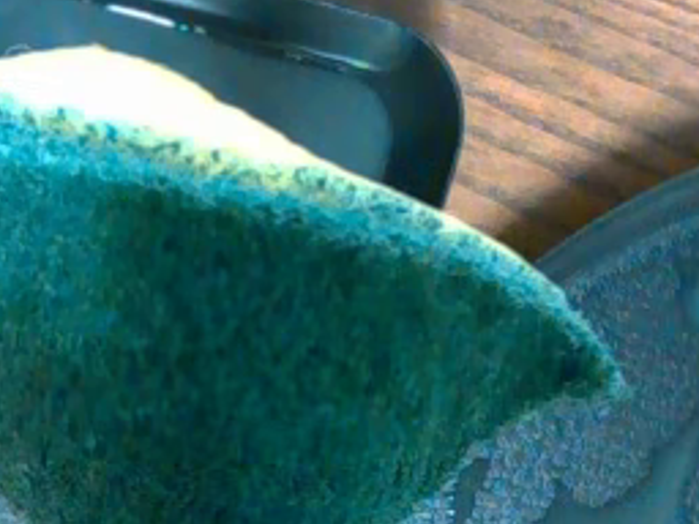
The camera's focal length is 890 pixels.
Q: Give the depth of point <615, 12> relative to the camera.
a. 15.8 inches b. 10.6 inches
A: b. 10.6 inches
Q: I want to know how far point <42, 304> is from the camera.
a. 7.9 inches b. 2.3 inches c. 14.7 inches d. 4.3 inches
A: b. 2.3 inches
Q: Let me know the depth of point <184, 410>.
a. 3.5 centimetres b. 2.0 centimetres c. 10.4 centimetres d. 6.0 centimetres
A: d. 6.0 centimetres
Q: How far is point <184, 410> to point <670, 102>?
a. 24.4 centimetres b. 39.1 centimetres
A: a. 24.4 centimetres
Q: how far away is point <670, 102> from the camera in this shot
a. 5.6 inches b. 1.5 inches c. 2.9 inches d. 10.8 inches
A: d. 10.8 inches
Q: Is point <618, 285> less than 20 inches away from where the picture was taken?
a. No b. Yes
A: b. Yes
